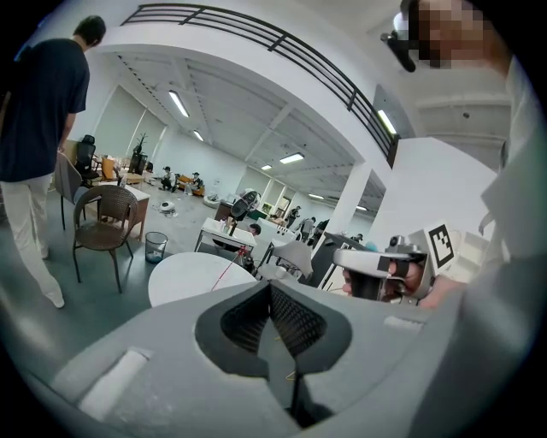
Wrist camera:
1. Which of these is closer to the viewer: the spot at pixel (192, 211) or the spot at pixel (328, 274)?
the spot at pixel (328, 274)
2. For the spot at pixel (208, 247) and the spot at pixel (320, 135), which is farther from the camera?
the spot at pixel (320, 135)
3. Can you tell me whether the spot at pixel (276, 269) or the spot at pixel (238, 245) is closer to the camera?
the spot at pixel (276, 269)
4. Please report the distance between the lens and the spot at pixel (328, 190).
4.61 metres
